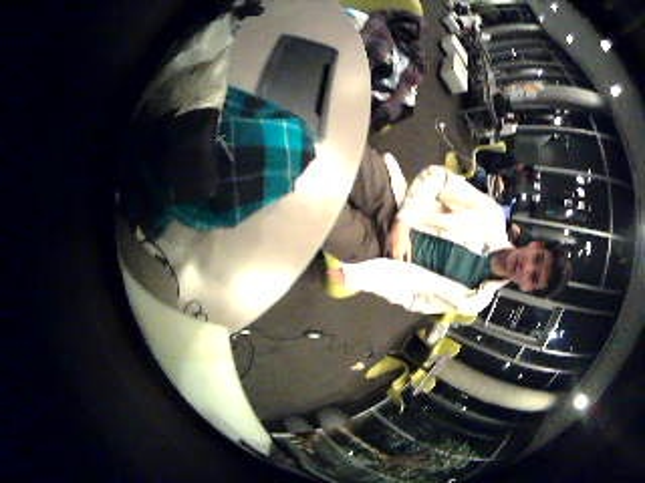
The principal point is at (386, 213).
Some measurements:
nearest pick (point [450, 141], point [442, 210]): point [442, 210]
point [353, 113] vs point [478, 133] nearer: point [353, 113]
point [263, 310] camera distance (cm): 19
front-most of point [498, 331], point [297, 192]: point [297, 192]
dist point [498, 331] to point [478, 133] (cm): 408
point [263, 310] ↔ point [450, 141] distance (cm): 256
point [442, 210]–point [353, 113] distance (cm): 49
